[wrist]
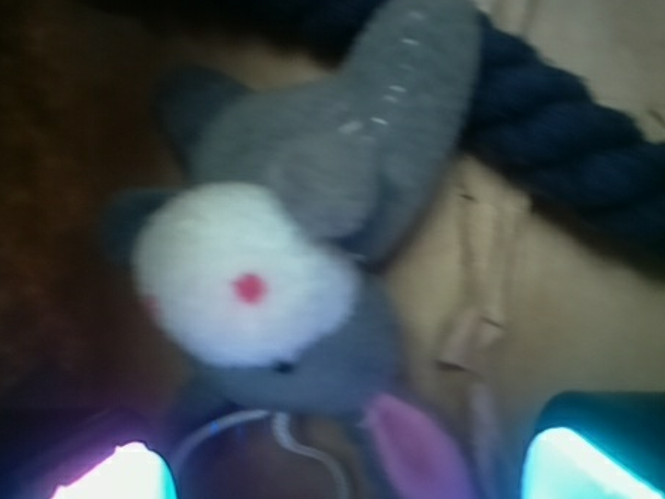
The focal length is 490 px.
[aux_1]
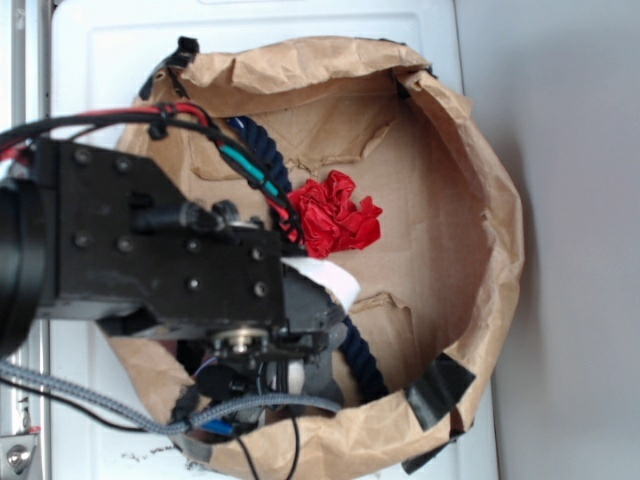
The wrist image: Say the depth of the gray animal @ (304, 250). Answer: 81 mm
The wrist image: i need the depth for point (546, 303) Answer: 96 mm
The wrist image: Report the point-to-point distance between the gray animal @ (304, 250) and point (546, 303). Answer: 51 mm
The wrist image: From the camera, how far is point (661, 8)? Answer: 91 mm
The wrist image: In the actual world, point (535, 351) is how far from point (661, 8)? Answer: 72 mm
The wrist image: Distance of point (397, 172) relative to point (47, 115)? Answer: 83 mm
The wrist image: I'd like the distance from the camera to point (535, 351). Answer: 96 mm
